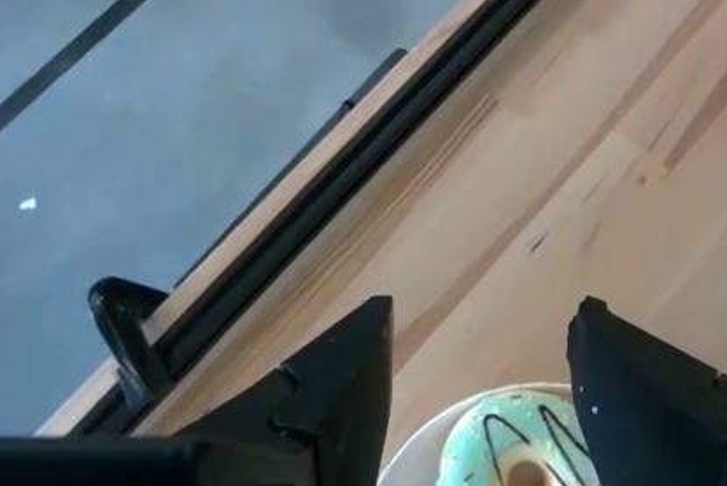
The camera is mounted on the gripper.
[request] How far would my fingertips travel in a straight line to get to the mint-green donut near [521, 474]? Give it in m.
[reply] 0.185 meters
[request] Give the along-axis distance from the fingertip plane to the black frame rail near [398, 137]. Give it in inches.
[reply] 10.8 inches
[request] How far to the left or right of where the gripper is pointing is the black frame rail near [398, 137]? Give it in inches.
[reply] 1.5 inches to the left
